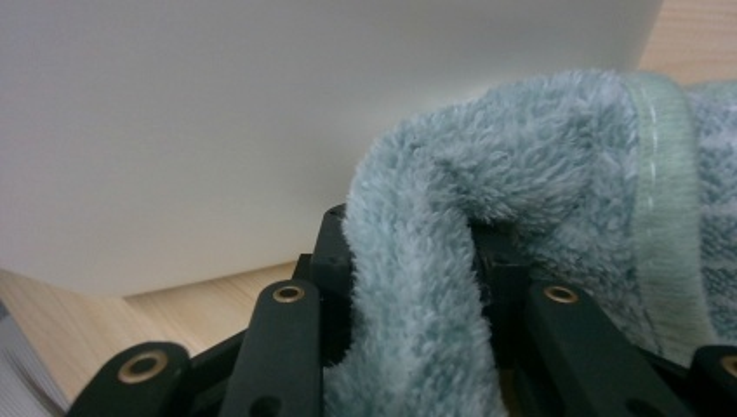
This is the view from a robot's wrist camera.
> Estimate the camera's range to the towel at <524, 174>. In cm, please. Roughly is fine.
The camera is 8 cm from the towel at <524, 174>.
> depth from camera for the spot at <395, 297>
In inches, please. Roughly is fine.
It's 3 in away.
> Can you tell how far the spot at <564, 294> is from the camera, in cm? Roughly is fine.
Close to 7 cm.
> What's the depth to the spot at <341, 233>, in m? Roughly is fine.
Somewhere near 0.09 m.
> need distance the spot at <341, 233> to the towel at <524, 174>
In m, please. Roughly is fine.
approx 0.04 m
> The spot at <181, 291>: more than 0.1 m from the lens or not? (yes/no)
yes
